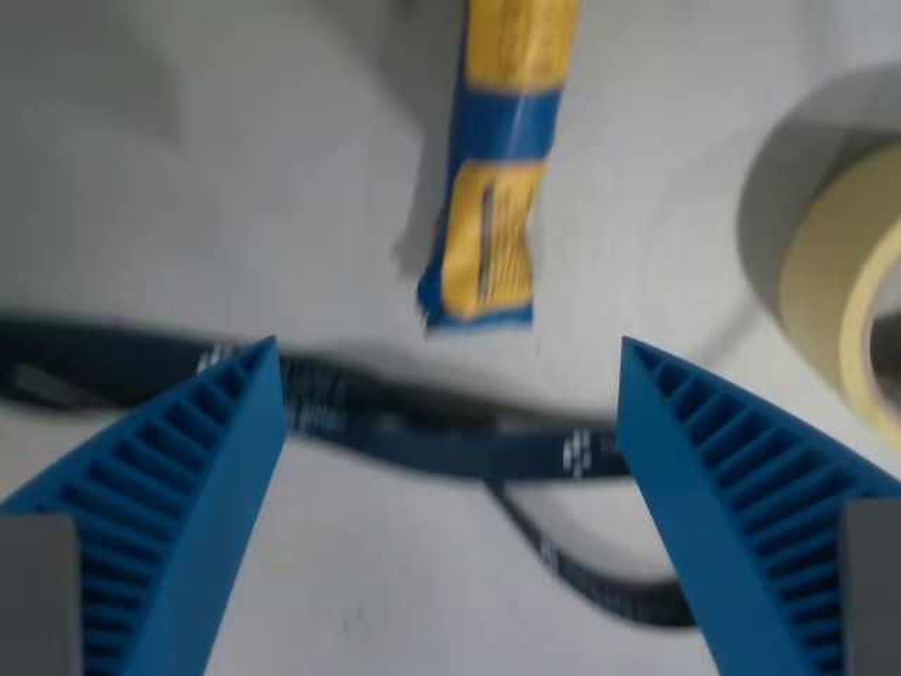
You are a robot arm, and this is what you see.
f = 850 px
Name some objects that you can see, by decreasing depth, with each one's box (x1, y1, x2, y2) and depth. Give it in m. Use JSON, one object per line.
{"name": "black lanyard", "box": [0, 321, 695, 627], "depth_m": 0.311}
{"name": "beige masking tape roll", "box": [780, 146, 901, 448], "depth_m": 0.266}
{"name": "blue yellow snack packet", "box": [418, 0, 579, 328], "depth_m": 0.241}

